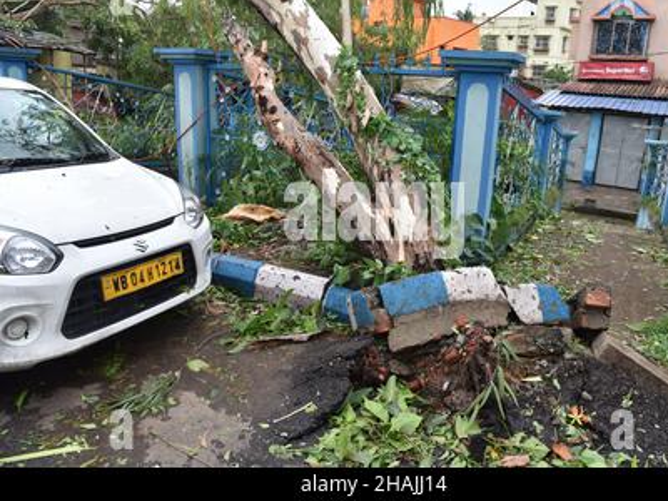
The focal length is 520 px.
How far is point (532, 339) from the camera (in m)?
2.959
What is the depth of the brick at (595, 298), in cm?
307.0
